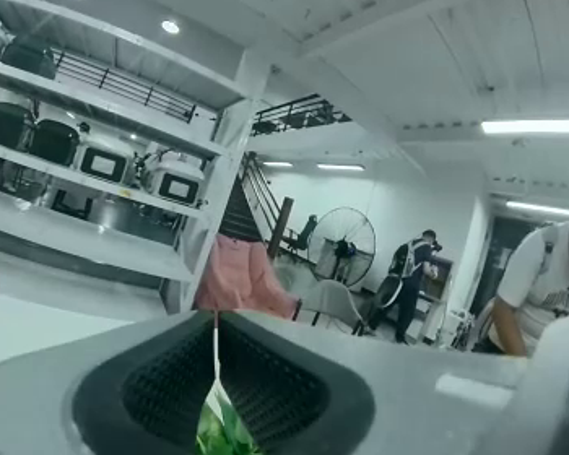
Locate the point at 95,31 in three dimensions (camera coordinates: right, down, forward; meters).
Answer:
(-1.006, -1.105, 0.829)

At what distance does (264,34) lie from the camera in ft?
6.402

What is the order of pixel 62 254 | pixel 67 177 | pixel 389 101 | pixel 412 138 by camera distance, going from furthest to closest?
1. pixel 412 138
2. pixel 389 101
3. pixel 62 254
4. pixel 67 177

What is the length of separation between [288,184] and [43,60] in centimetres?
629.9

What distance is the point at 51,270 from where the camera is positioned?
1357 mm

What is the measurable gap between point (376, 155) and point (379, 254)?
6.513ft

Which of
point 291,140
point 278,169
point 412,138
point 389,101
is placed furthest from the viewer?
point 278,169

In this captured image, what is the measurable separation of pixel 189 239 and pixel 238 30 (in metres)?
1.973

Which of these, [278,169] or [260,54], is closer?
[260,54]

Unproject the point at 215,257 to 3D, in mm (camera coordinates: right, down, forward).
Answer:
(-518, 241, 1836)

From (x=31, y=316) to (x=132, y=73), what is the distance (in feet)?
6.006

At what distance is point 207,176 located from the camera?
1892 mm

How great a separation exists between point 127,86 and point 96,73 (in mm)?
938

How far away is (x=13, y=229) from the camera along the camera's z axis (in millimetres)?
803

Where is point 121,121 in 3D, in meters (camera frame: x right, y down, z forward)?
(-1.005, -0.665, 1.211)

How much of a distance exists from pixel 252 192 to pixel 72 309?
17.804 ft

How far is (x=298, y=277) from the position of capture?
5.007 meters

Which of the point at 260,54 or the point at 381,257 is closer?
the point at 260,54

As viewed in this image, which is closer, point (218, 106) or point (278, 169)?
point (218, 106)

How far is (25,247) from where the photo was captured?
1229 millimetres

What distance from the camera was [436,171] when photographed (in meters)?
4.329

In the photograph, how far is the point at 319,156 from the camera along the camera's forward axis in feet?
19.592

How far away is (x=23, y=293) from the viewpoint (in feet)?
3.251
